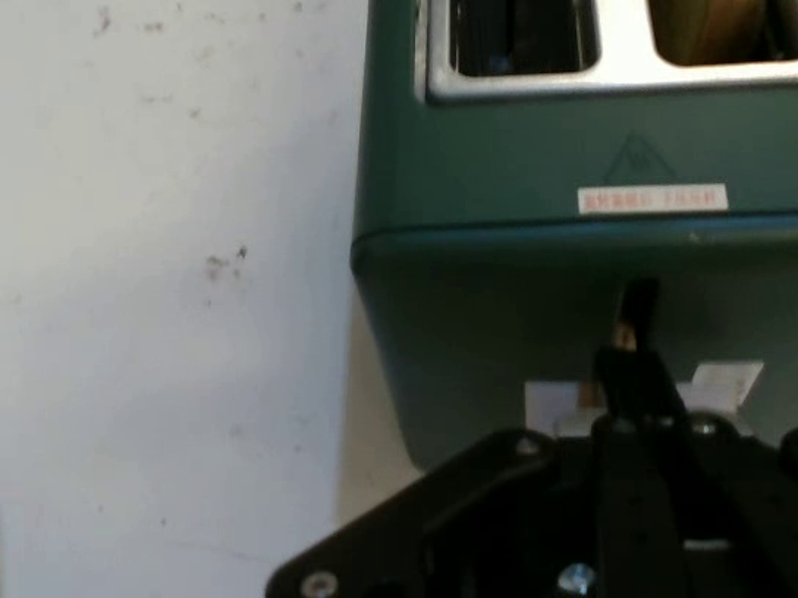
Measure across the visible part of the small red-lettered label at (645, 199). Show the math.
Real span ≈ 3.0 cm
Endpoints: (578, 202), (726, 197)
Apparent span = sqrt((726 - 578)^2 + (202 - 197)^2) = 148 px
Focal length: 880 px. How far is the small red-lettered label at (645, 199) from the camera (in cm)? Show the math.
Depth = focal length * real span / apparent span = 880 * 3.0 / 148 = 17.8 cm
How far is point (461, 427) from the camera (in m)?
0.26
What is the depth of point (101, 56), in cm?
43.1
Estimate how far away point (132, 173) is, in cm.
39.2
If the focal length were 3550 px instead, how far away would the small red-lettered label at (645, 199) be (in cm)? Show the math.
Depth = focal length * real span / apparent span = 3550 * 3.0 / 148 = 72.0 cm
